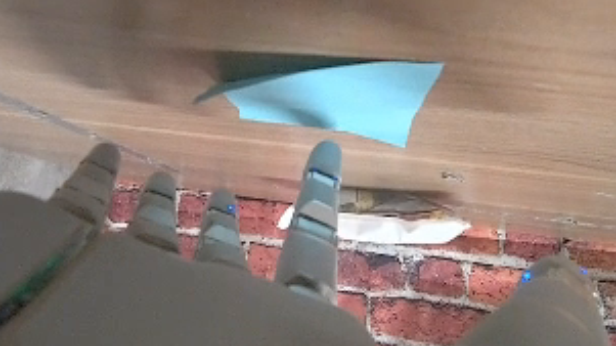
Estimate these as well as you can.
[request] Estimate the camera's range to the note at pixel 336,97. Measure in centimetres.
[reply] It's 15.9 centimetres away.
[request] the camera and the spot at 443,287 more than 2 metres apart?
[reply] no
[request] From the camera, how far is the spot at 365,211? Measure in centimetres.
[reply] It's roughly 42.7 centimetres from the lens.
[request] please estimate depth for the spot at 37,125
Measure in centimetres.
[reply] That's 32.7 centimetres.
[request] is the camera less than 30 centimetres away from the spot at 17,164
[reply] no
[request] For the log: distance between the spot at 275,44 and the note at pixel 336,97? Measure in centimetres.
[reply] roughly 3.9 centimetres
